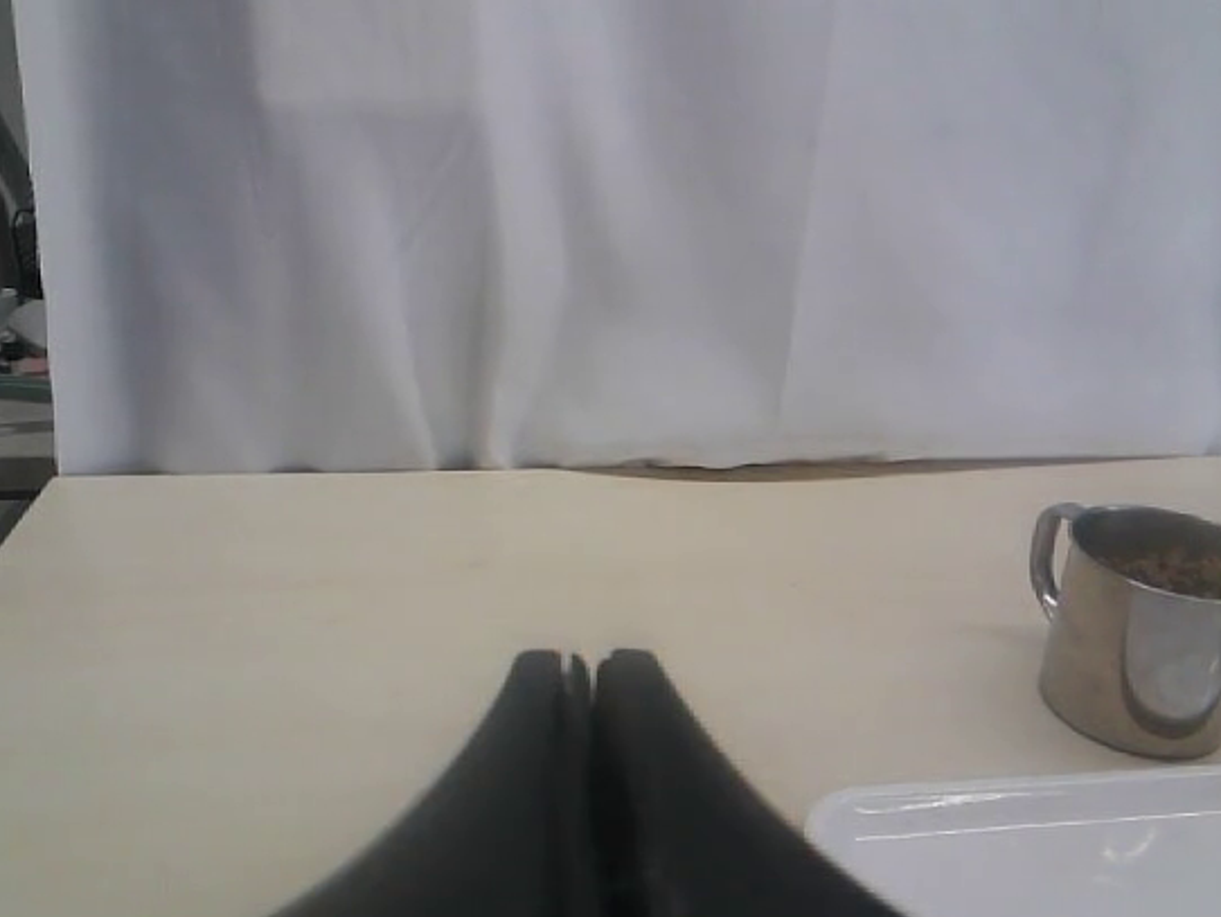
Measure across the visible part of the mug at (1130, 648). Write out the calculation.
Actual span ~ 11.0 cm
Opposite edges: (1101, 741), (1173, 511)
Span in pixels = sqrt((1173 - 1101)**2 + (741 - 511)**2) = 241 px
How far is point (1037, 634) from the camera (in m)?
0.545
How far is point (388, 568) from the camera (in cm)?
58.8
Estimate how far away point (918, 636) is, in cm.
54.0
